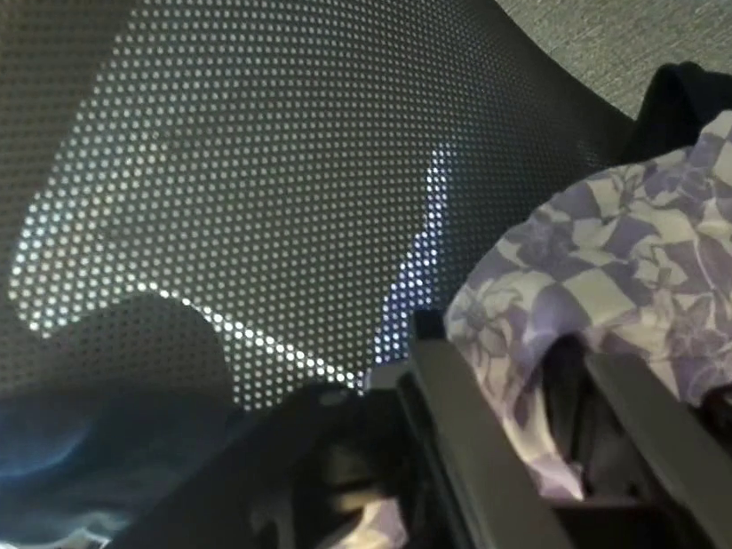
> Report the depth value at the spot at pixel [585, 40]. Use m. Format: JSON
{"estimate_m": 1.214}
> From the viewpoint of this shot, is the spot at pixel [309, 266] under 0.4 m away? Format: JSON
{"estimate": true}
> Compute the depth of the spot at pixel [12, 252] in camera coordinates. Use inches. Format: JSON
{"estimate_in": 7.3}
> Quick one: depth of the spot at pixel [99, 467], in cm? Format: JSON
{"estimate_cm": 16.1}
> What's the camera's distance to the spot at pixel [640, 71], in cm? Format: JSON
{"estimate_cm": 120.2}
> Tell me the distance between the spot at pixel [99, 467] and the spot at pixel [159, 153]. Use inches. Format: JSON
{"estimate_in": 3.8}
